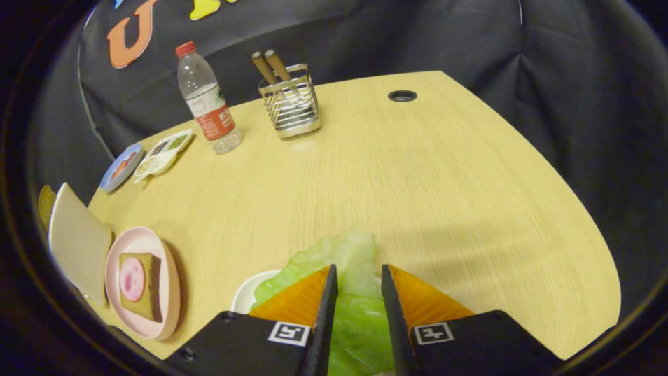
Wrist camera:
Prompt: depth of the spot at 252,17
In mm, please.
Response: I'd estimate 445 mm.

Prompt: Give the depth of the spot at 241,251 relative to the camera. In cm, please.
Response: Roughly 22.7 cm.

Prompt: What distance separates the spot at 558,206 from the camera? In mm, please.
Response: I'd say 161 mm.

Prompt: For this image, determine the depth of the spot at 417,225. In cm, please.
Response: 20.7 cm or so.

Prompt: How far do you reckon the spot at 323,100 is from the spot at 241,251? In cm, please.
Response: Roughly 37.0 cm.

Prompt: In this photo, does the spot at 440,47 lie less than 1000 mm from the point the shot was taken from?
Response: yes

